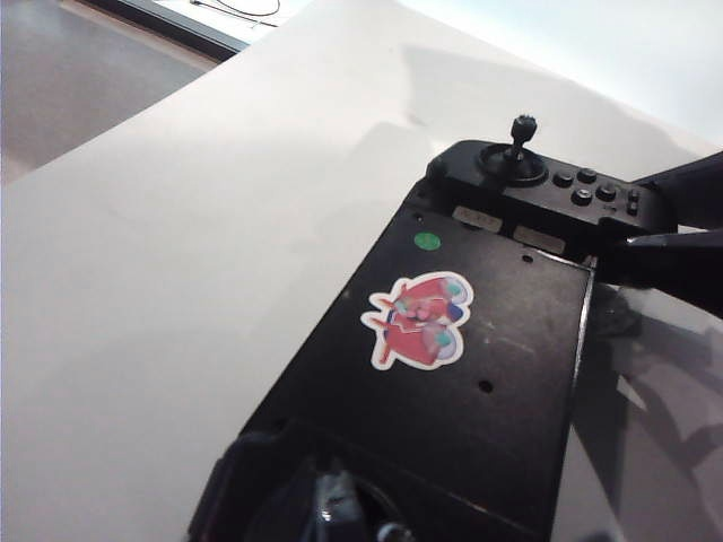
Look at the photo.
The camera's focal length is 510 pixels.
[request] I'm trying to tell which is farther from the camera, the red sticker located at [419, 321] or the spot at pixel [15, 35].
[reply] That's the spot at pixel [15, 35].
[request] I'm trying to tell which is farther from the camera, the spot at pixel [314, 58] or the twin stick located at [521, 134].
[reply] That's the spot at pixel [314, 58].
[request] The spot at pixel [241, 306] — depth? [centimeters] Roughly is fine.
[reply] Roughly 19 centimeters.
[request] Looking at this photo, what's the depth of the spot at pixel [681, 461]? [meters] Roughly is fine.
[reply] 0.19 meters.
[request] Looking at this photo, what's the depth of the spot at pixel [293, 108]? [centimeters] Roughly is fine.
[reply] 28 centimeters from the camera.
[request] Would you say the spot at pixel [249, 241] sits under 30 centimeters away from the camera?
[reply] Yep
